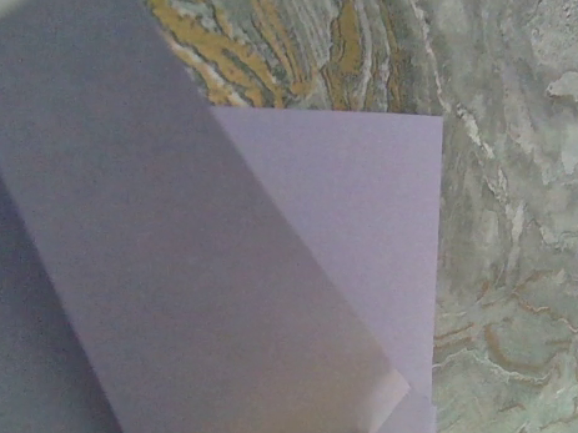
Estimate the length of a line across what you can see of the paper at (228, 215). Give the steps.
Actual size ≈ 4.7 cm
Edge pixels: (59, 295), (362, 153)
Apparent size = √((362 − 59)² + (295 − 153)²) = 335 px
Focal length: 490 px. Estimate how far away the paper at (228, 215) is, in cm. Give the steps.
Distance from the camera = focal length × actual size ÷ apparent size = 490 × 4.7 ÷ 335 = 6.9 cm
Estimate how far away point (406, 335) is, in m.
0.10
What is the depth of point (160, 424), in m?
0.06
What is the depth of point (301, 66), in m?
0.07
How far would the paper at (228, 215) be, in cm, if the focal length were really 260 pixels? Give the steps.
Distance from the camera = focal length × actual size ÷ apparent size = 260 × 4.7 ÷ 335 = 3.6 cm
